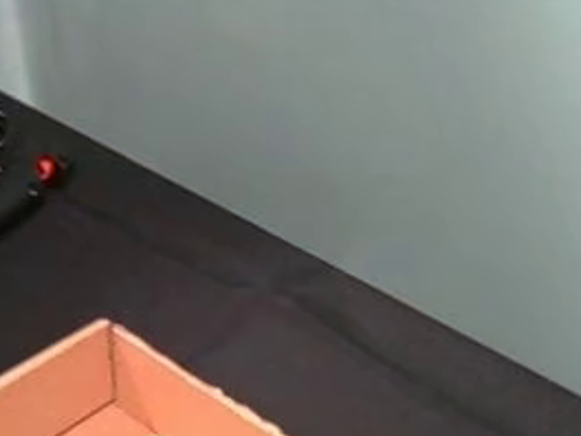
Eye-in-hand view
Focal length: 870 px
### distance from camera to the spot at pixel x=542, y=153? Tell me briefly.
I'd estimate 653 millimetres.

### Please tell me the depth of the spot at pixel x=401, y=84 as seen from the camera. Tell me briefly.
Looks like 711 millimetres.

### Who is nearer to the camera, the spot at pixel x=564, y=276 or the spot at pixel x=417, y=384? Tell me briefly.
Going with the spot at pixel x=417, y=384.

